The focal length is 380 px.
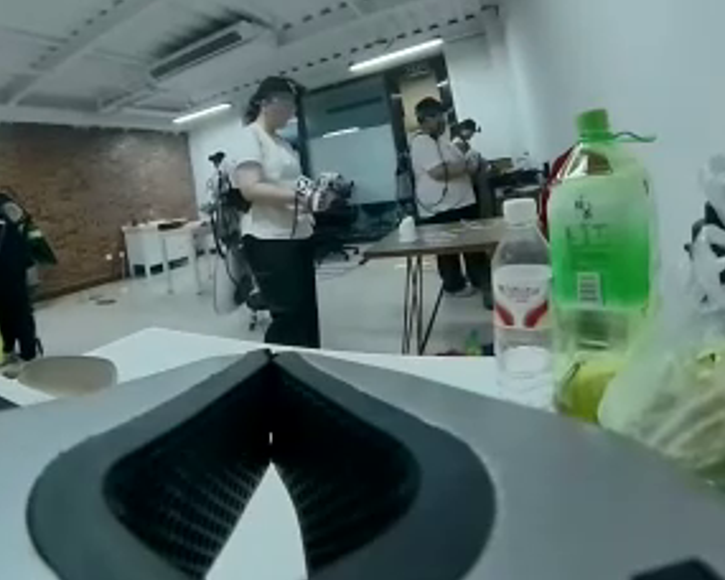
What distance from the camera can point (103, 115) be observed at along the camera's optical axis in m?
3.991

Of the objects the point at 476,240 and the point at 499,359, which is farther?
the point at 476,240

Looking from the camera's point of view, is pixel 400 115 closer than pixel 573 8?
No

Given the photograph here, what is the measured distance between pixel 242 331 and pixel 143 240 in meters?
2.758

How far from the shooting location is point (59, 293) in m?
4.016

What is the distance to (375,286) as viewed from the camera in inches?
144.31

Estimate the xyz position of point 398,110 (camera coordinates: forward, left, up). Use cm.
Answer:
(441.5, -51.0, 215.2)

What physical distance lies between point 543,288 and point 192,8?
371.0 cm

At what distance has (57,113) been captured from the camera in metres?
3.560

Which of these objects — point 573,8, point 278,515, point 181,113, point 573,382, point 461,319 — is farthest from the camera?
point 181,113

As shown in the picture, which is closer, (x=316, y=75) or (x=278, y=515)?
(x=278, y=515)

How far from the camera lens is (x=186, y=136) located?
4587mm

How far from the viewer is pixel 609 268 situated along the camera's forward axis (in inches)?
11.86

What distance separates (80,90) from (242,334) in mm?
3786

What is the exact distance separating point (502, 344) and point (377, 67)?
484.6 centimetres

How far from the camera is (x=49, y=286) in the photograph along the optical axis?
3.905 m

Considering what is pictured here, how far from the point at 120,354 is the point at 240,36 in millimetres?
3509

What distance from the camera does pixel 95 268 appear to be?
14.458ft

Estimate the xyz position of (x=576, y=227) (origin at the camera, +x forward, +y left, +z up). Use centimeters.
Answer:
(30.8, -17.6, 4.2)

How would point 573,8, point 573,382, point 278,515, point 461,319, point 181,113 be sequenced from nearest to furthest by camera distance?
1. point 278,515
2. point 573,382
3. point 573,8
4. point 461,319
5. point 181,113

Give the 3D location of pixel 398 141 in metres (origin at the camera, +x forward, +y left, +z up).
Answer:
(4.557, -0.492, 1.797)

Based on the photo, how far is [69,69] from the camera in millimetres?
2871

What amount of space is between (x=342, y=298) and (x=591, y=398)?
10.129ft
